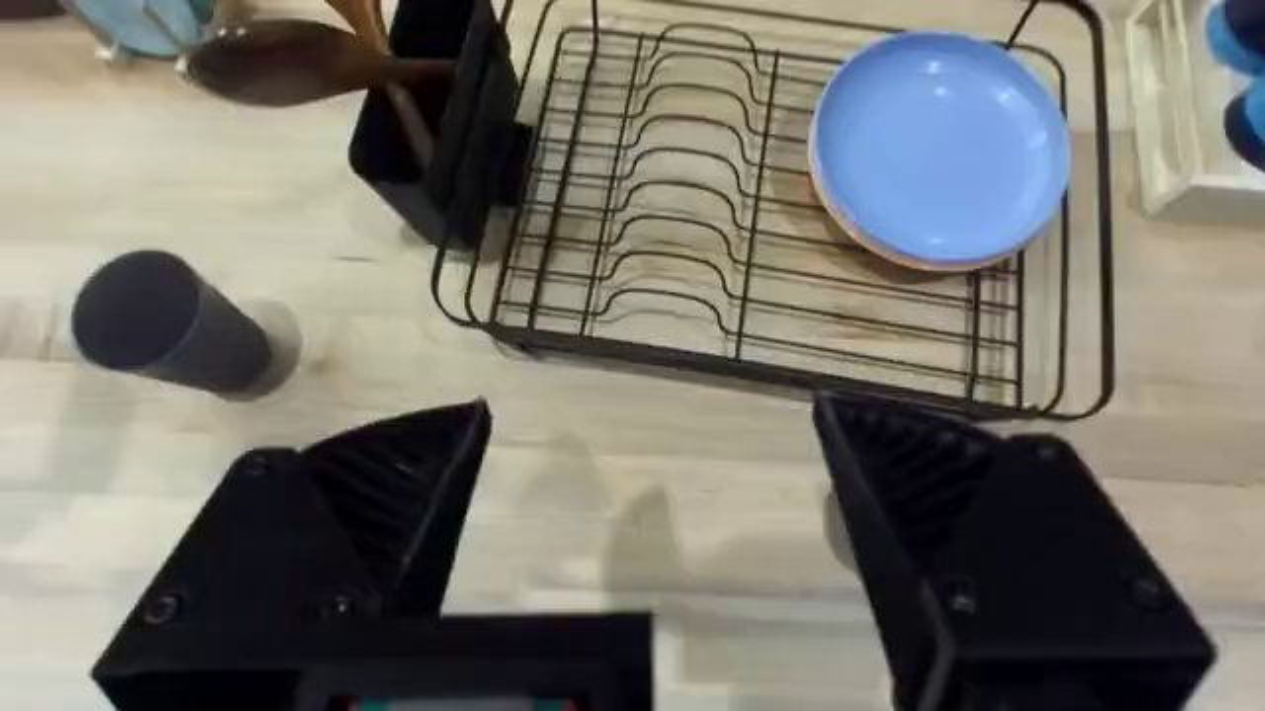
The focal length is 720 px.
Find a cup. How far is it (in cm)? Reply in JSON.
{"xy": [161, 328], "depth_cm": 42.2}
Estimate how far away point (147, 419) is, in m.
0.51
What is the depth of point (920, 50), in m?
0.52
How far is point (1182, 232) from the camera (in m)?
0.54
